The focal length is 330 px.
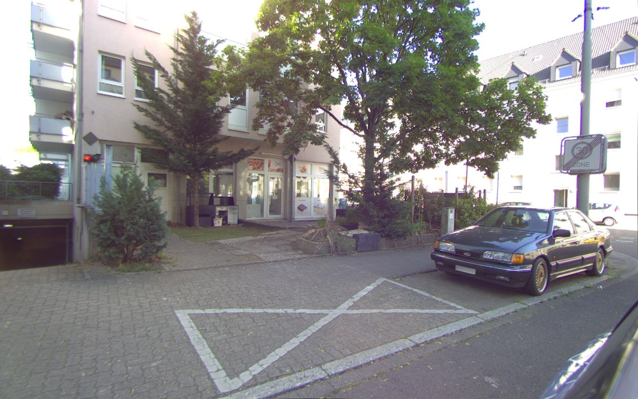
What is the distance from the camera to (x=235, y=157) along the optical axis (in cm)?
1231

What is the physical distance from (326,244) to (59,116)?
18.7 m

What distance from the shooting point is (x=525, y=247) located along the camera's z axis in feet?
17.0

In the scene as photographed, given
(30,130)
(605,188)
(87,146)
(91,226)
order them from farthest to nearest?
(605,188) > (30,130) > (87,146) > (91,226)

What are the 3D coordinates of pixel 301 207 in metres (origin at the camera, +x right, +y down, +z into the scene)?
(-0.68, 0.62, 17.67)

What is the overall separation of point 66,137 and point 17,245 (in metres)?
13.9

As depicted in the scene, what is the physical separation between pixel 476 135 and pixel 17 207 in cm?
2177

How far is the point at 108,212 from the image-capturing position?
5.82 m

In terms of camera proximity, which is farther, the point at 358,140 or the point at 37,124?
the point at 37,124

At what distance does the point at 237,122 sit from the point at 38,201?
12288 millimetres

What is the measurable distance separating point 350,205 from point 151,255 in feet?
15.6

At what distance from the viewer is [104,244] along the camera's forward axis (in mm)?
5862

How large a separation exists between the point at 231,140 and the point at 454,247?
11.4 meters

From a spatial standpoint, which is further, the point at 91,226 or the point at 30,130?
the point at 30,130

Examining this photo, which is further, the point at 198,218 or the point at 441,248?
the point at 198,218

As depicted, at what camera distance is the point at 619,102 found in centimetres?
2506

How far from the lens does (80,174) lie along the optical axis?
11.6 meters

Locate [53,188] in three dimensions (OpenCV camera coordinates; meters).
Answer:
(-19.03, -0.51, 24.08)

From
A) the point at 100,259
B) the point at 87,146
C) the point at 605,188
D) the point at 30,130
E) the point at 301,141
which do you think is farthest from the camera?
the point at 605,188

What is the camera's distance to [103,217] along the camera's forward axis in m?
5.75

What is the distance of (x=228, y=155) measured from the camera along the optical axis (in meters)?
12.6

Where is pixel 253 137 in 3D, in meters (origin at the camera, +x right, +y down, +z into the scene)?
(-2.69, -2.47, 14.49)

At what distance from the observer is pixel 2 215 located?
1665cm
